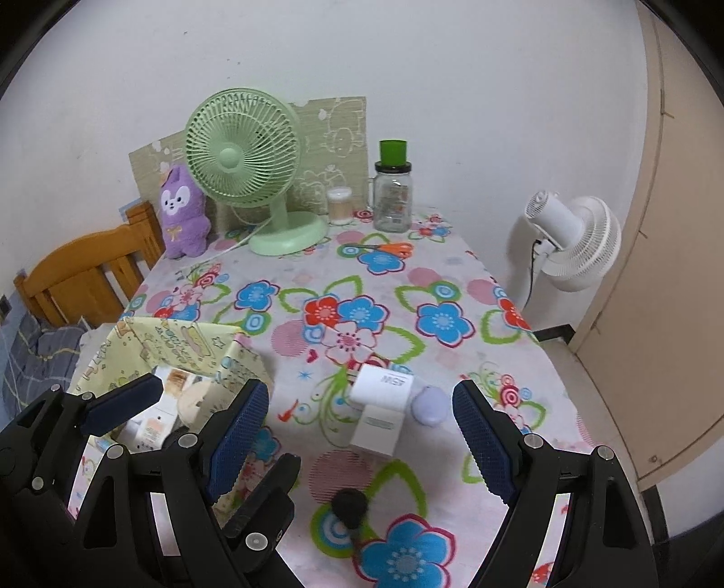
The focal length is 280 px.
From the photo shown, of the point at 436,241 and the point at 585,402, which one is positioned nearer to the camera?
the point at 436,241

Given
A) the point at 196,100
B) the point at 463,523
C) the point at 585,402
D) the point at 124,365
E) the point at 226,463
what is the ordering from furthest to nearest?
the point at 585,402
the point at 196,100
the point at 124,365
the point at 463,523
the point at 226,463

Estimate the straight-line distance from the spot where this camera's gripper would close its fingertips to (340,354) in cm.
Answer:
20.1

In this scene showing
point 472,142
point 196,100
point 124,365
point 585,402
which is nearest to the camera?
point 124,365

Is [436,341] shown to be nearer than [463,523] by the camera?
No

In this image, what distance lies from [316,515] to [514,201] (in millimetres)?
841

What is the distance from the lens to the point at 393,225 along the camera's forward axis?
21.23 inches

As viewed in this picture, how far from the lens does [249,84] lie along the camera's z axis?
1.354 feet

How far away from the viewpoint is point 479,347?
0.324m

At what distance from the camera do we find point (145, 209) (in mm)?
506

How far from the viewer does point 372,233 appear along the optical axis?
55.5cm

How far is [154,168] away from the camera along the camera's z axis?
479 mm

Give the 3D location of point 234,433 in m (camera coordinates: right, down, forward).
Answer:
(-0.041, 0.040, 0.078)

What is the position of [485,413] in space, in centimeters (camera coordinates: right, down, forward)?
(4.4, 3.6, 8.5)

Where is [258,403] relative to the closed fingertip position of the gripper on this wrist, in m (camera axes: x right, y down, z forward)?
(-0.042, 0.001, -0.026)

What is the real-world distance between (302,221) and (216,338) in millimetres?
392

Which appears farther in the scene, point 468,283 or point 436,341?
point 468,283

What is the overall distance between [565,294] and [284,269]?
1.136 metres

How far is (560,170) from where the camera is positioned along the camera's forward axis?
602mm

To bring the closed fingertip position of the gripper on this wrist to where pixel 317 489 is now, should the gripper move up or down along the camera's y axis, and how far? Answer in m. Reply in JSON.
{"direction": "down", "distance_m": 0.127}

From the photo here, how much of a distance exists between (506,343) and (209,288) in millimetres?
485

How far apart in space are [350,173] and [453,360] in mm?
487

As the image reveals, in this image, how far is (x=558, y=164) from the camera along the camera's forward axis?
589mm

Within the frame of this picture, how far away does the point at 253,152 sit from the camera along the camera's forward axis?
34.3 centimetres

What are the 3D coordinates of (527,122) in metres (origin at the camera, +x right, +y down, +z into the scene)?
(0.442, -0.495, 0.510)

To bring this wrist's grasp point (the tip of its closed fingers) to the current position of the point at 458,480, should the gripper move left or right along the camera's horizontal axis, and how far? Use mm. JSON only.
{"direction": "right", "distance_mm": 89}

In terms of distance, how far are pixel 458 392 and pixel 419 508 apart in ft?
0.538
